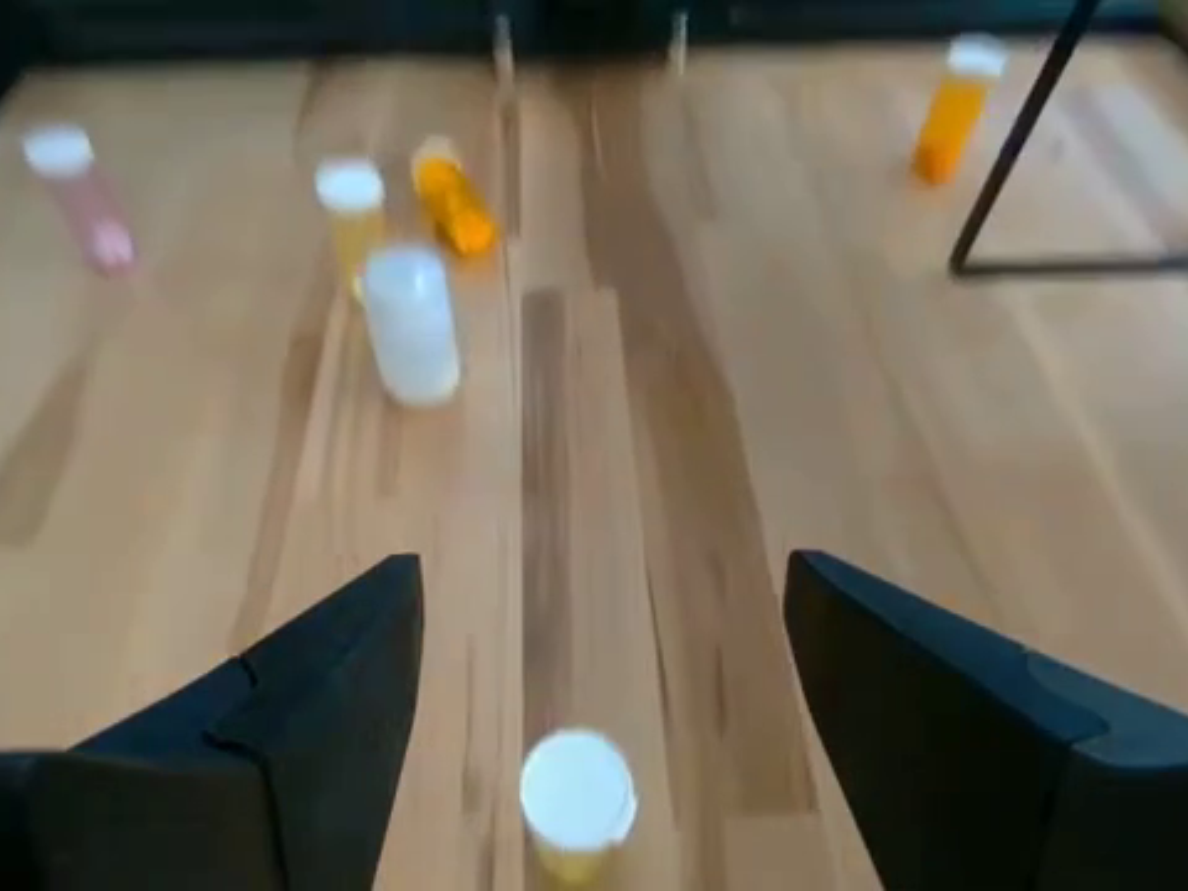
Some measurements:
If the two vertical halves of the frame changed places, would the pink bottle near (60, 152) be found to the right of the centre line?
=> yes
From the camera's view, to catch the pink bottle near (60, 152) before it topples sideways into the white cap near (352, 194), put the support on its right or left side?
=> right
Would shoving the white bottle near (407, 275) rightward bring it closer to the middle of the picture?
=> yes
